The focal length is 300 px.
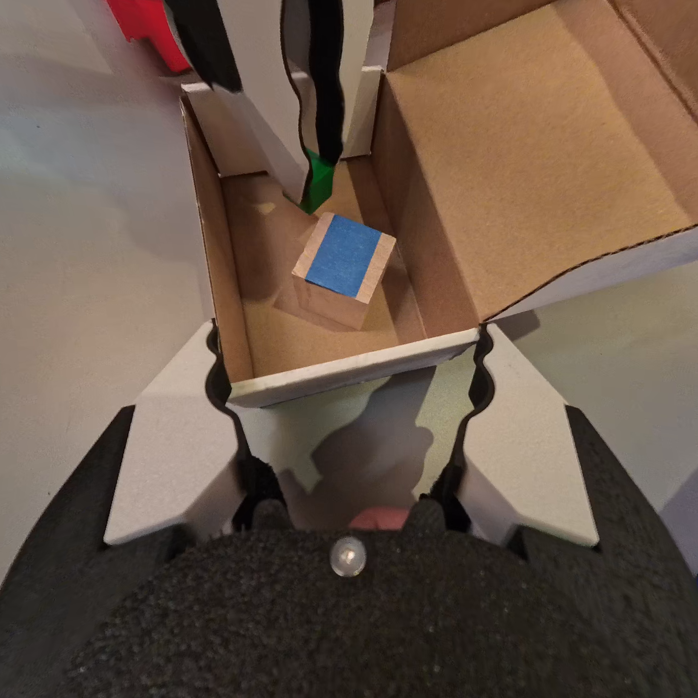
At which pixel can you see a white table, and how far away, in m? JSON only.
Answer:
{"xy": [70, 219], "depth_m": 0.186}

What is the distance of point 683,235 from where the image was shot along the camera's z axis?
0.088 metres

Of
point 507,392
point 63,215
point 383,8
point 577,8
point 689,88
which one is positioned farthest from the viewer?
point 383,8

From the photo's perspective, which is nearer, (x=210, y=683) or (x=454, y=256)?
(x=210, y=683)

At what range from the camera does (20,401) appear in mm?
157

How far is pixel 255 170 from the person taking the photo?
0.195 m

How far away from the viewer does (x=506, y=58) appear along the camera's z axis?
0.466 ft

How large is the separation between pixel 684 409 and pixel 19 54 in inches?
19.48

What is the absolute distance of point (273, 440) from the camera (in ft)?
0.521

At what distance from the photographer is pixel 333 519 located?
0.493 ft

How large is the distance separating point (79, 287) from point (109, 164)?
86 mm

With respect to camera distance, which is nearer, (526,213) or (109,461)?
(109,461)

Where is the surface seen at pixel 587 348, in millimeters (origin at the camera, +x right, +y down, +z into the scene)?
(145, 0, 181)

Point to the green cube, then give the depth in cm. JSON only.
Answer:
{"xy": [319, 184], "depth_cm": 15.4}

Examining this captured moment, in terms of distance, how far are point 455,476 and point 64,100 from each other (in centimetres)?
32.7

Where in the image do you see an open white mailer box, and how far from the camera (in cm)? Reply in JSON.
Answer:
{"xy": [344, 372], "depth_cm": 12.0}

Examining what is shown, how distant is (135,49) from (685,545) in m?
0.467

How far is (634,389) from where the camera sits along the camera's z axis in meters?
0.175

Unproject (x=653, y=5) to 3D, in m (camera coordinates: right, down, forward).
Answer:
(0.126, -0.142, 0.121)

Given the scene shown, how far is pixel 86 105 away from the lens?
209 mm
